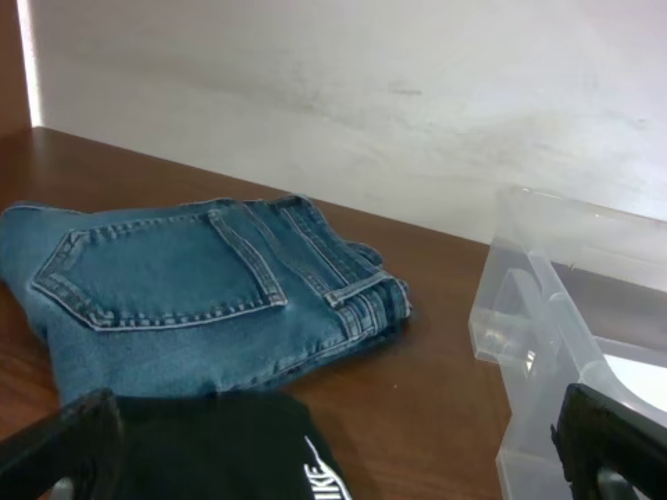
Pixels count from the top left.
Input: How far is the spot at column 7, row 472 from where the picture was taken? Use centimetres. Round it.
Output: Its depth is about 6 cm.
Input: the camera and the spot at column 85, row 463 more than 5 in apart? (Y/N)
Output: N
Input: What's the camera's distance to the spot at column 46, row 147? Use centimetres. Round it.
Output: Its depth is about 63 cm.
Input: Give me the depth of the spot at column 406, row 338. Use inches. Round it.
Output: I'd estimate 16 in.
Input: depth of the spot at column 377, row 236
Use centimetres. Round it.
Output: I'd estimate 58 cm.
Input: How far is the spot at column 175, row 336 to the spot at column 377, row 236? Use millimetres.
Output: About 337 mm.
